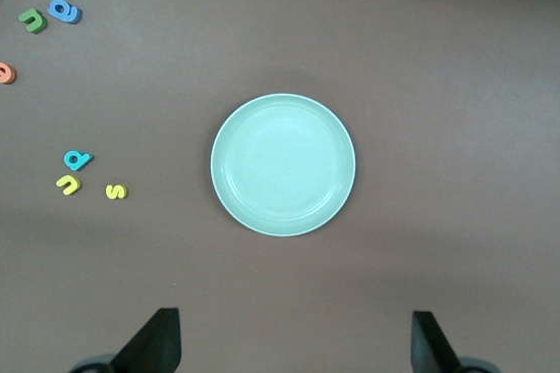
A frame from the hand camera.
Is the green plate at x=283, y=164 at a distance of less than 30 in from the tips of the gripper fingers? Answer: yep
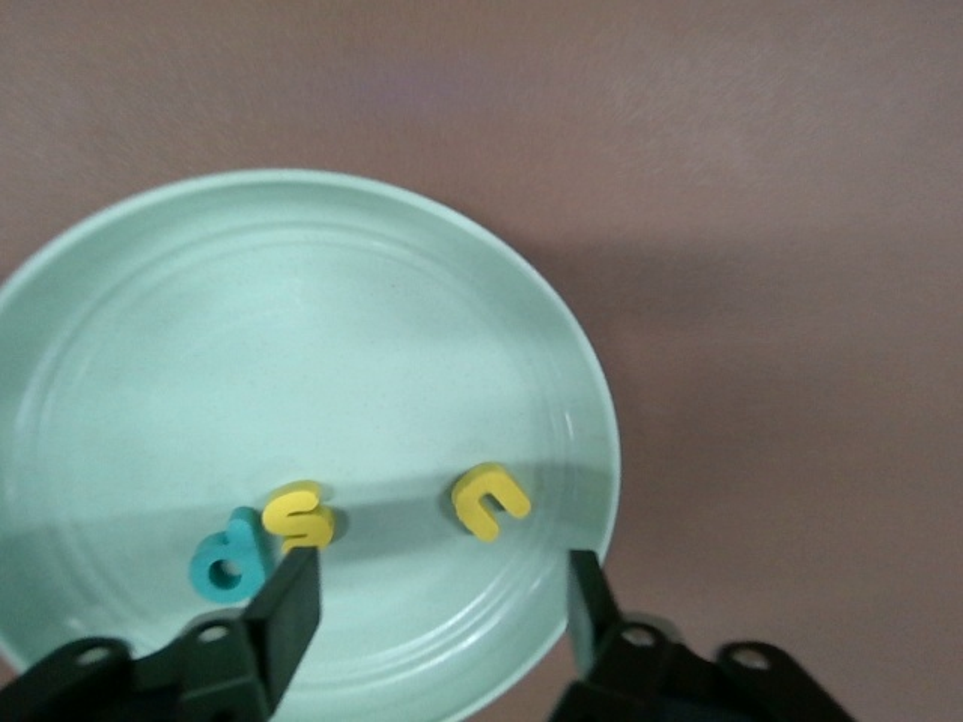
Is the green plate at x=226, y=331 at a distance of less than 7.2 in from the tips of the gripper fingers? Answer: yep
